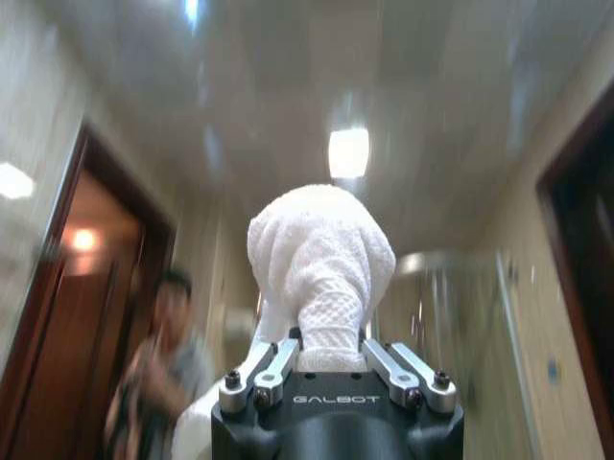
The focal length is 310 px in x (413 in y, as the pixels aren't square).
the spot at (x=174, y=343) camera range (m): 1.272
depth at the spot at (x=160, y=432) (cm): 112.7
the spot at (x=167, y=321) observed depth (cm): 126.5
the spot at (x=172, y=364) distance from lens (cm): 124.8
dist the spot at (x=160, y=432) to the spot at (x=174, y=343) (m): 0.253
